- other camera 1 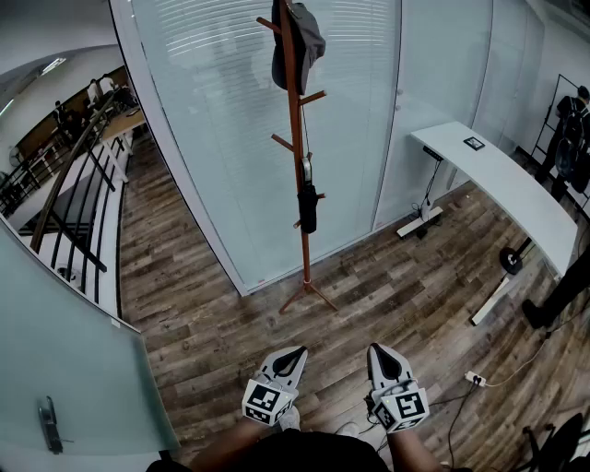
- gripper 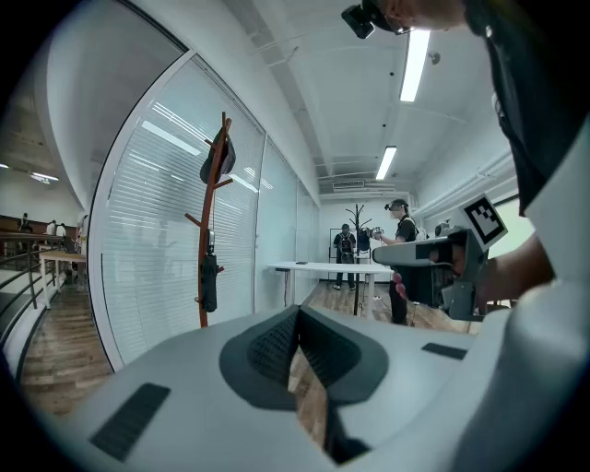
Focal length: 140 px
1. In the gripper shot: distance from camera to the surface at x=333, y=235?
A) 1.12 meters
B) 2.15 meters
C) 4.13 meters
C) 4.13 meters
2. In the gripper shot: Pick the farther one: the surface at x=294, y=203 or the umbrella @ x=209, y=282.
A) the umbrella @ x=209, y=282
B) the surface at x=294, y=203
B) the surface at x=294, y=203
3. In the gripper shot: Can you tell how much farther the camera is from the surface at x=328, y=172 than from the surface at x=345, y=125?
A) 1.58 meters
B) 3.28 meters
A) 1.58 meters
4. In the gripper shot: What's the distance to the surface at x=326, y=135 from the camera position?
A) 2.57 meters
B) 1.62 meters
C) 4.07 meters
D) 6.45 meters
A) 2.57 meters
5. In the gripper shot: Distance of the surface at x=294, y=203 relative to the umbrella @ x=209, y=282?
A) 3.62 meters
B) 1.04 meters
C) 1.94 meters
C) 1.94 meters
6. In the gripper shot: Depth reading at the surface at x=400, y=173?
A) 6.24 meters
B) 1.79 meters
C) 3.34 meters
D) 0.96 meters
C) 3.34 meters
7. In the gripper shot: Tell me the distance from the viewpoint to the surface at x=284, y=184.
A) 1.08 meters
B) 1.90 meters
B) 1.90 meters
